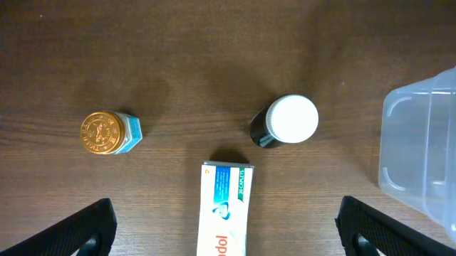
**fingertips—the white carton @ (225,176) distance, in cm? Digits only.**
12.7

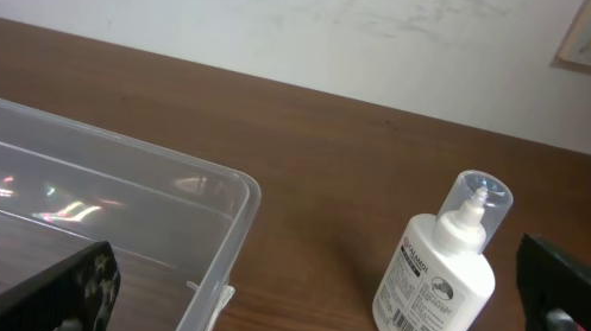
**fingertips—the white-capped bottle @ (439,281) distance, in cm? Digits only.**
15.7

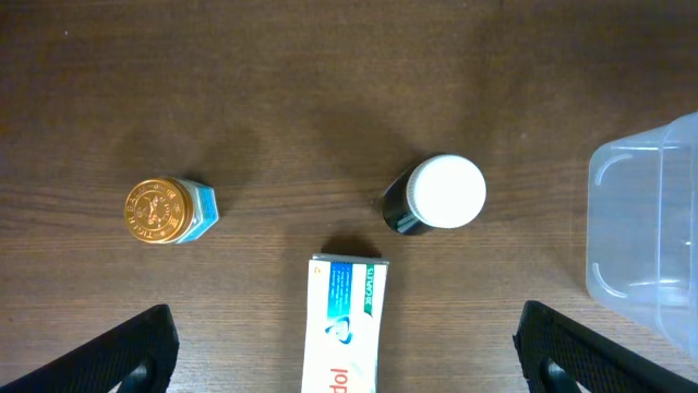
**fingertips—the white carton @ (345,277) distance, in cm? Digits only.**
12.8

